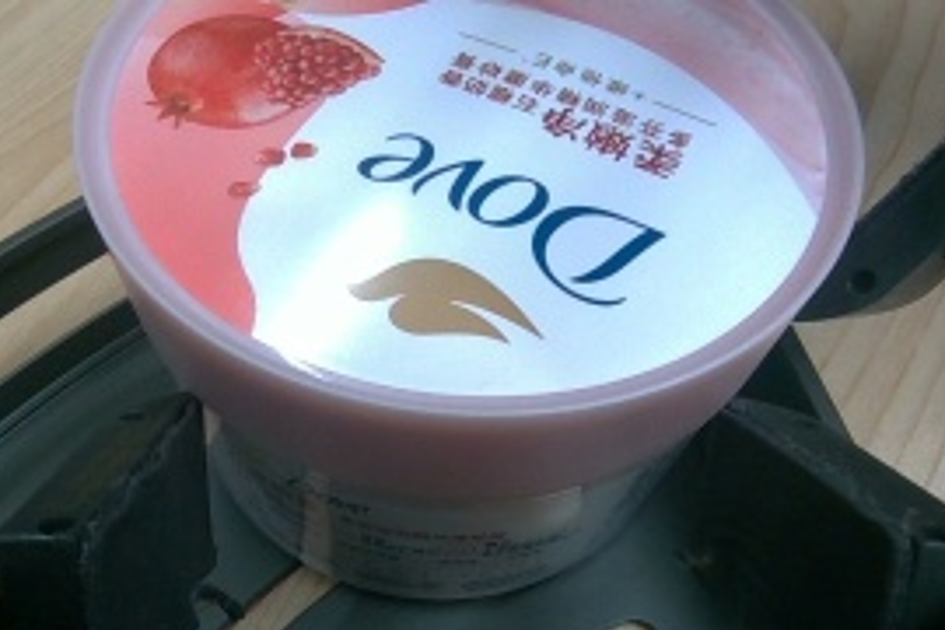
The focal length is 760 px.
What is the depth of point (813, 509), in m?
0.070
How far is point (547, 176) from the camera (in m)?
0.089
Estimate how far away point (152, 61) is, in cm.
10.3
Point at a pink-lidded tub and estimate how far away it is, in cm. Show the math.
Position in the image: (474, 215)
Endpoints: (134, 299), (803, 299)
Size in the image = 803 − 134 = 669 px
True size ≈ 7.2 cm
Distance = focal length × true size ÷ size in the image = 760 × 7.2 ÷ 669 = 8.2 cm
